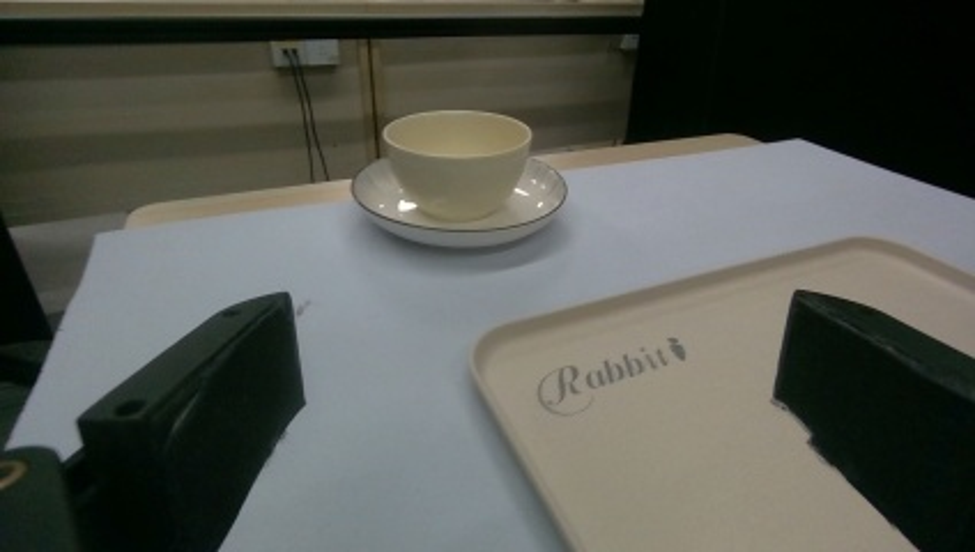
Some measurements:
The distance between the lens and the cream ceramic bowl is three hundred sixty-one millimetres.
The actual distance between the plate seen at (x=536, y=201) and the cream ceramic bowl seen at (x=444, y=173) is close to ninety-nine millimetres.
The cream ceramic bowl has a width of one hundred millimetres.
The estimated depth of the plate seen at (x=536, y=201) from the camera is four hundred twenty-seven millimetres.
